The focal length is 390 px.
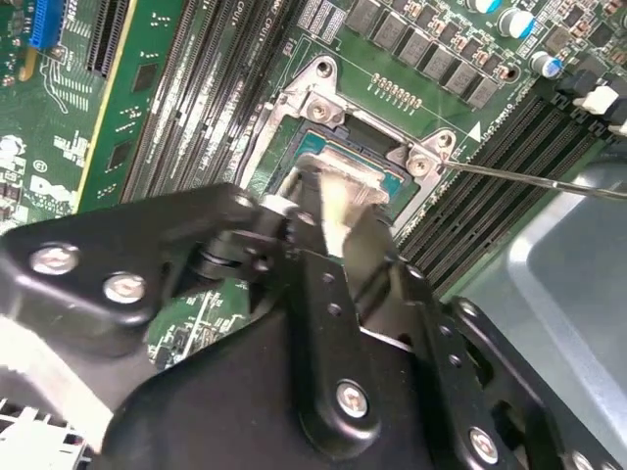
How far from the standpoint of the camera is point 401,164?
160 millimetres

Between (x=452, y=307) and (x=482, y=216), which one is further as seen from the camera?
(x=482, y=216)

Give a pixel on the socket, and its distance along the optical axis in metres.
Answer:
(319, 99), 0.141 metres

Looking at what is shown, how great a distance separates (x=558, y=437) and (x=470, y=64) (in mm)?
118

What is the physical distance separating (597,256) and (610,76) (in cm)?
6.8

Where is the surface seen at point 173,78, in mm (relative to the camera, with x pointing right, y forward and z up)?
(-49, 137, 55)

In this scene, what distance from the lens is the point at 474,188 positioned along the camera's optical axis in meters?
0.168

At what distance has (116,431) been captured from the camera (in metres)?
0.050

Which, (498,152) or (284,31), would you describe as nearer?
(284,31)

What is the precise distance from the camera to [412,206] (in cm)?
17.1

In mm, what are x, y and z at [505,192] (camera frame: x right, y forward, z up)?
(84, 168, 18)

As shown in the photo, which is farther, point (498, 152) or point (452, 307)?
point (498, 152)

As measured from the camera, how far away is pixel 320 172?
0.153m

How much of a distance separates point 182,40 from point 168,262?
0.088 m

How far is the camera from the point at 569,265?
161 mm

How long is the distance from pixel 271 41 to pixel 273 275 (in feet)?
0.272

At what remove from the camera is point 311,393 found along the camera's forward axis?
0.202ft

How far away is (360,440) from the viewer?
2.27 inches
